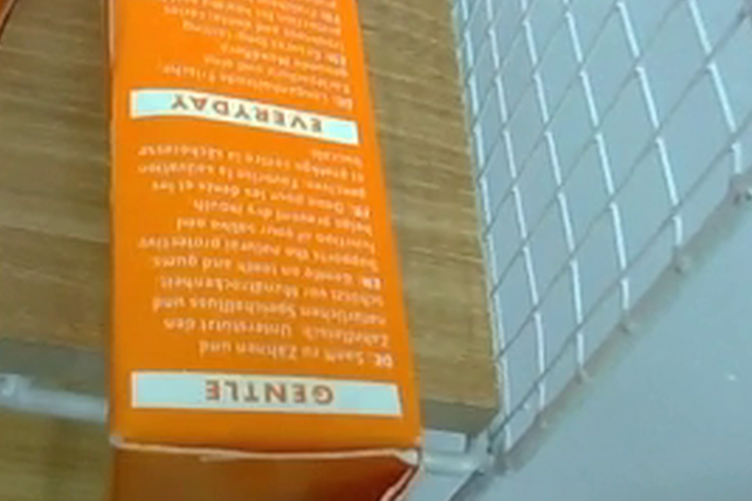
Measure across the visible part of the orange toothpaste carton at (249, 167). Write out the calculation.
Real span ≈ 3.2 cm
Edges: (114, 167), (381, 167)
Apparent span = 381 - 114 = 267 px
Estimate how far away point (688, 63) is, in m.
0.134
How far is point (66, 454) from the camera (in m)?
0.315
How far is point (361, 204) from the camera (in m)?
0.129
